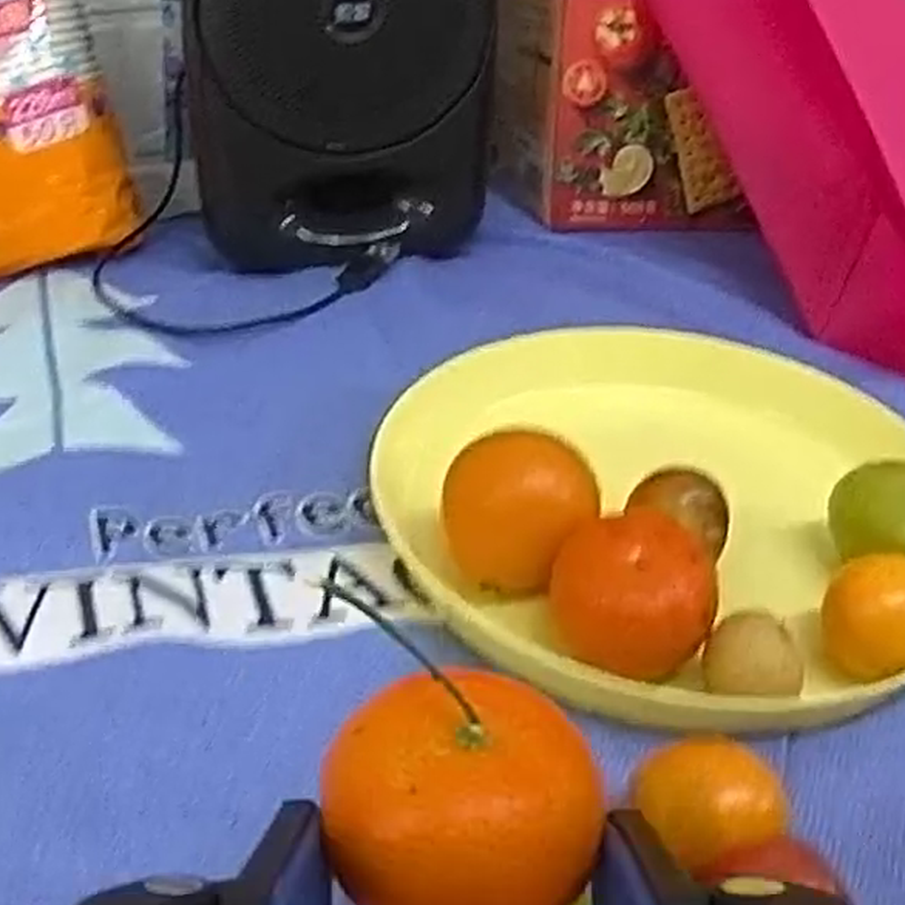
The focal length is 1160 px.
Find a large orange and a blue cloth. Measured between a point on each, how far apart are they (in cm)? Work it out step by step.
Large orange: pixel (457, 834), depth: about 13.5 cm
Blue cloth: pixel (28, 451), depth: about 34.6 cm
Difference in the image plane: about 15.1 cm
Depth difference = 34.6 - 13.5 = 21.1 cm
Straight-line distance = sqrt(difference in the image plane^2 + depth difference^2) = sqrt(15.1^2 + 21.1^2) = 25.9 cm
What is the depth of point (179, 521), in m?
0.324
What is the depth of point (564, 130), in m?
0.479
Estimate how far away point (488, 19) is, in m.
0.430
